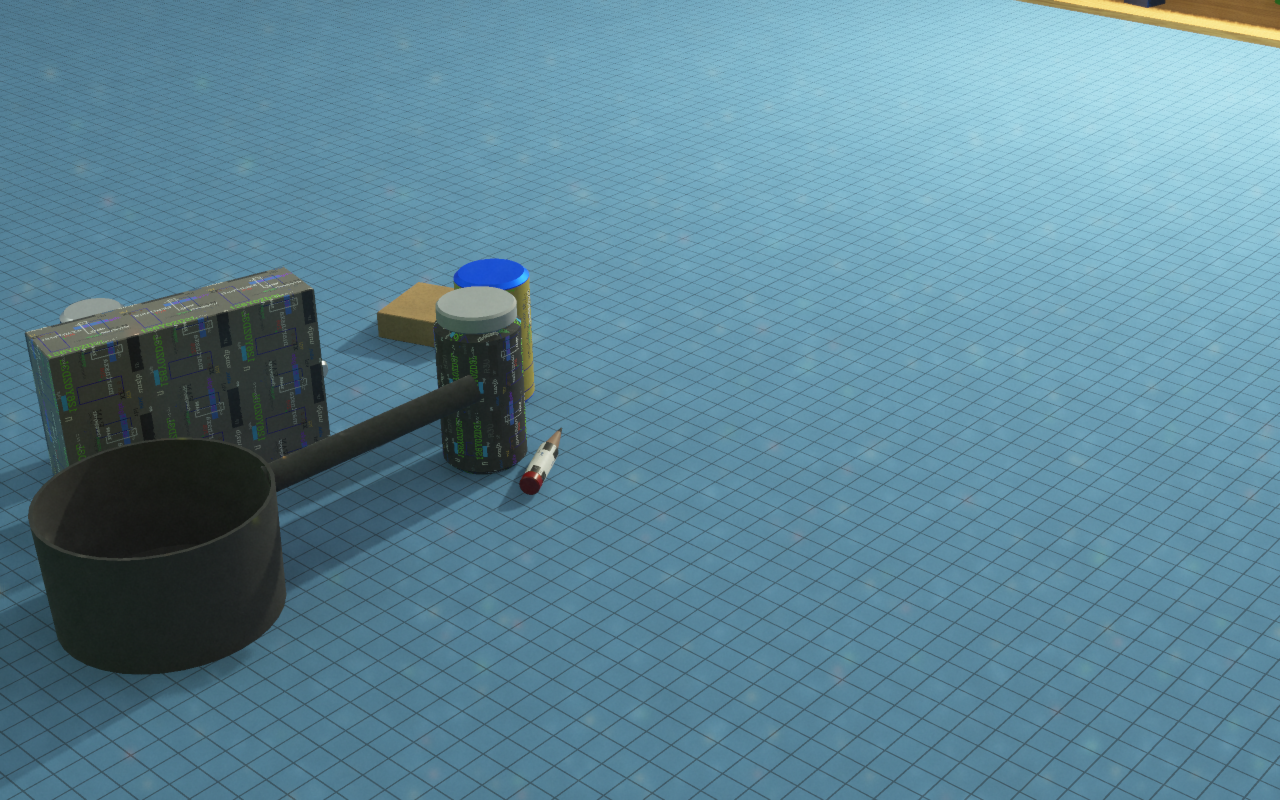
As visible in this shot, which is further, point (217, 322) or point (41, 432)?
point (41, 432)

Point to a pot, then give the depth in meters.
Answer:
(178, 513), 1.299 meters

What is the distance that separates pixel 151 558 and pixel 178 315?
261mm

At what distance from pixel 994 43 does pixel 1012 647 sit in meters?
1.545

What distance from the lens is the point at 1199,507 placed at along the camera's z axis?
1.348 m

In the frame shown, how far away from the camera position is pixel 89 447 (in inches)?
51.22

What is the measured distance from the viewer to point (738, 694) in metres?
1.142

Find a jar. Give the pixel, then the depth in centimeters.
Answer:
(496, 366), 136.1 centimeters

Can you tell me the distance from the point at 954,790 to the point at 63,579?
607mm

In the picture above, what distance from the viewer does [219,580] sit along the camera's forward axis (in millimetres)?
1159

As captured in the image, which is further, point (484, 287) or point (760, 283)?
point (760, 283)

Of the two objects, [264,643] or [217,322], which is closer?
[264,643]

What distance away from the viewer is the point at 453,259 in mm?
1821

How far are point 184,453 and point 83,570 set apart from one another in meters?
0.164

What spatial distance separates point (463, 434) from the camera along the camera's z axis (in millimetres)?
1388

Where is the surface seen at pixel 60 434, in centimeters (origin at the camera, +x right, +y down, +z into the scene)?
(-44.2, 2.6, 129.1)

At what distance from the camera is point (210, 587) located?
1.156 meters

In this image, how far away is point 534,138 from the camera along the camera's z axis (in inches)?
85.54

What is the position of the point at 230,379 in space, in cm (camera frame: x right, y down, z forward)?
(-32.6, -1.6, 135.0)
